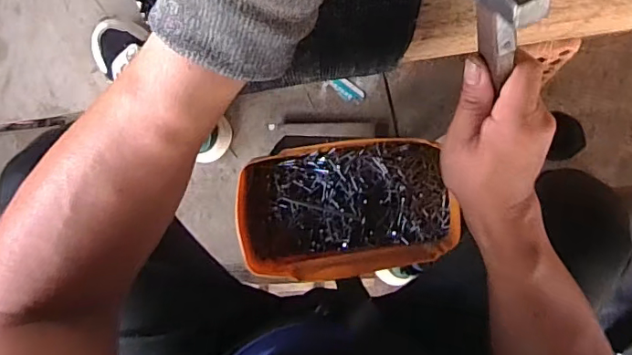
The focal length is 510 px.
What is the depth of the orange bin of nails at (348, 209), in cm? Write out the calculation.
Opposite edges: (237, 235), (459, 204)
Physical span ≈ 22.6 cm
Span in the image = √((459 − 237)² + (235 − 204)²) = 224 px
Depth = focal length × physical span ÷ span in the image = 510 × 22.6 ÷ 224 = 51.5 cm
